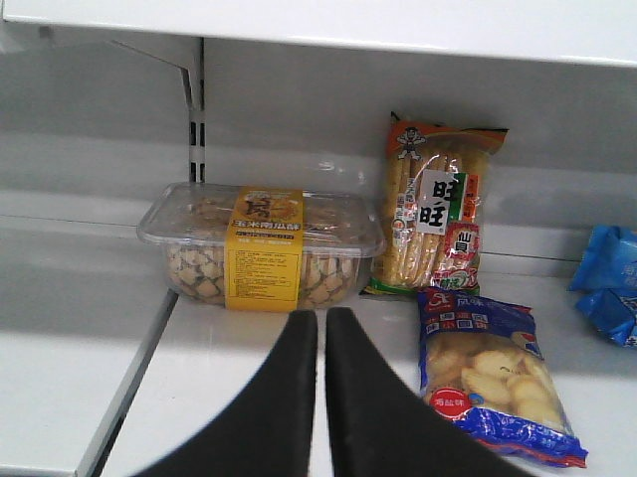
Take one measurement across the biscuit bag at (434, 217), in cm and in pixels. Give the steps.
True size: about 17.7 cm
Opposite edges: (425, 285), (448, 127)
Size in pixels = sqrt((448 - 425)^2 + (285 - 127)^2) = 160 px
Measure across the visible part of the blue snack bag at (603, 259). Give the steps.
True size: about 7.0 cm
Opposite edges: (603, 226), (603, 287)
Size in pixels = 287 - 226 = 61 px
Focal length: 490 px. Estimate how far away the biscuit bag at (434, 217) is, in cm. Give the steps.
Distance from the camera = focal length * true size / size in pixels = 490 * 17.7 / 160 = 54.2 cm
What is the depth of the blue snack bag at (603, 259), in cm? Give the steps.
Distance from the camera = focal length * true size / size in pixels = 490 * 7.0 / 61 = 56.2 cm
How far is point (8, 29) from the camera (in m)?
0.19
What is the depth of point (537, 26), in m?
0.19
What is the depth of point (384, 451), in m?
0.06
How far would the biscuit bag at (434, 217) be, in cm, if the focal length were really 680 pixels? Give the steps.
Distance from the camera = focal length * true size / size in pixels = 680 * 17.7 / 160 = 75.2 cm
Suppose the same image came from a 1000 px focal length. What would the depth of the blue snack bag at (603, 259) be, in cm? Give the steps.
Distance from the camera = focal length * true size / size in pixels = 1000 * 7.0 / 61 = 114.8 cm
